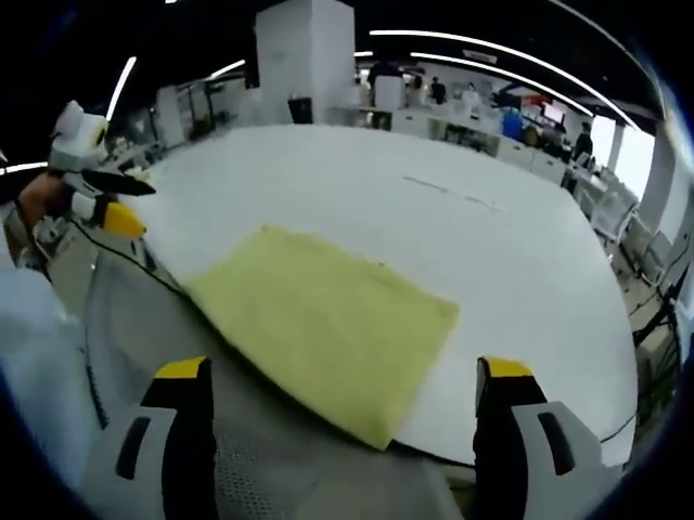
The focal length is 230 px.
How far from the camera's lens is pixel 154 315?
0.273m

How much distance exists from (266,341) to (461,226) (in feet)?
1.361

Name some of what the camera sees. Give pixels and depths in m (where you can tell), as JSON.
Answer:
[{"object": "grey chair", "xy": [249, 466]}, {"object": "garment", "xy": [320, 320], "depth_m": 0.274}, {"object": "cable", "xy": [119, 254]}]

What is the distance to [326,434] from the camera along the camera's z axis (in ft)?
0.583

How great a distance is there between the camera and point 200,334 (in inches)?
10.17

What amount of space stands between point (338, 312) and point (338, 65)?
338.9 centimetres

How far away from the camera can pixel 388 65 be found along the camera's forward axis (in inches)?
83.61

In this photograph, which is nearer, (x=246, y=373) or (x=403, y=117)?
(x=246, y=373)

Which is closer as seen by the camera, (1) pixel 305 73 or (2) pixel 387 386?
(2) pixel 387 386

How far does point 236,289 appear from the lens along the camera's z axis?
307mm

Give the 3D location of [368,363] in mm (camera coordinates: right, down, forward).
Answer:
(27, 111, 230)

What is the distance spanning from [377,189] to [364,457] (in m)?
0.541

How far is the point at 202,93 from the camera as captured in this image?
12.084 feet

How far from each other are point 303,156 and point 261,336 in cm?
70.3

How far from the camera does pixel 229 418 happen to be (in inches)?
7.14

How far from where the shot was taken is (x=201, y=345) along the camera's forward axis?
0.808 feet

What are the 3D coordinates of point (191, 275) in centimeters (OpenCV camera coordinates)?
(-26.3, 2.6, 33.6)

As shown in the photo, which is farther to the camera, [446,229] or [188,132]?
[188,132]
